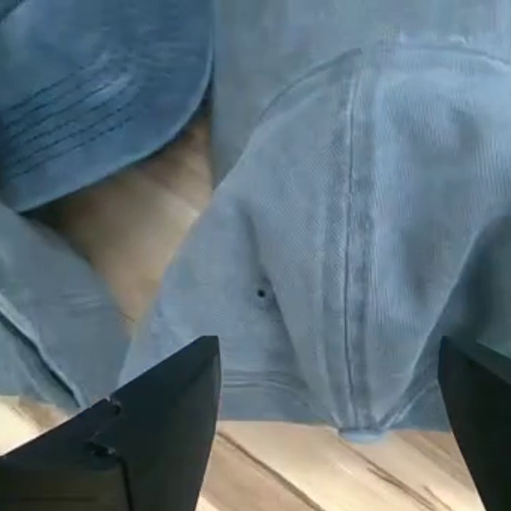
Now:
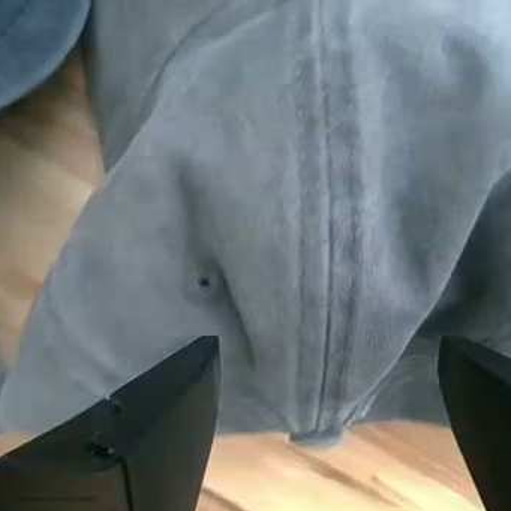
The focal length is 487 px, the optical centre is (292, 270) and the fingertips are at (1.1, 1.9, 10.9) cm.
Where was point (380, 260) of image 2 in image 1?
[385, 282]
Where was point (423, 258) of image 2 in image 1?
[421, 282]
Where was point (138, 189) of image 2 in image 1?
[217, 221]
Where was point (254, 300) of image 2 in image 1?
[292, 308]
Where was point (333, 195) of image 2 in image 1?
[350, 231]
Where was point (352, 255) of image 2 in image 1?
[363, 277]
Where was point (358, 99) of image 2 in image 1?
[375, 158]
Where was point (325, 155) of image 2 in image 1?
[347, 200]
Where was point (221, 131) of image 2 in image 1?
[274, 181]
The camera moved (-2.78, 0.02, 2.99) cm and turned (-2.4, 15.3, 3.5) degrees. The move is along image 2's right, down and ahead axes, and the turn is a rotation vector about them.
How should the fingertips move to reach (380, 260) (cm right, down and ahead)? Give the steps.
In image 1: (385, 282)
Lens distortion: small
Corrected for the turn = (385, 282) rotated by (2.4, -15.3, -3.5) degrees = (254, 260)
Disparity in x = 254 - 380 = -126 px
Pixels from centre = 254 - 292 = -38 px
Depth = (focal length * move right - pixels from centre * move ahead) / disparity = (487 * (-2.78) - (-38) * 2.99) / (-126) = (-1353.86 - (-113.62)) / (-126) = -1240.24 / (-126) = 9.8 cm
Right of the camera = (x - centre x) * depth / focal length = (380 - 292) * 9.8 / 487 = 1.8 cm
Down from the camera = (y - centre y) * depth / focal length = (260 - 270) * 9.8 / 487 = -0.2 cm
From the fingertips = (right, down, depth) - fingertips = (1.8, -0.2, 9.8) - (1.1, 1.9, 10.9) = (0.7, -2.1, -1.1) cm
Would closing now pinch that exact spot? no
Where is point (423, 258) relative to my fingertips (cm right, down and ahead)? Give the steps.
In image 1: (421, 282)
Lens distortion: small
Corrected for the turn = (421, 282) rotated by (2.4, -15.3, -3.5) degrees = (288, 258)
Disparity in x = 288 - 423 = -135 px
Pixels from centre = 288 - 292 = -4 px
Depth = (focal length * move right - pixels from centre * move ahead) / disparity = (487 * (-2.78) - (-4) * 2.99) / (-135) = (-1353.86 - (-11.96)) / (-135) = -1341.9 / (-135) = 9.9 cm
Right of the camera = (x - centre x) * depth / focal length = (423 - 292) * 9.9 / 487 = 2.7 cm
Down from the camera = (y - centre y) * depth / focal length = (258 - 270) * 9.9 / 487 = -0.2 cm
From the fingertips = (right, down, depth) - fingertips = (2.7, -0.2, 9.9) - (1.1, 1.9, 10.9) = (1.6, -2.1, -1.0) cm
Would closing now pinch that exact spot? no
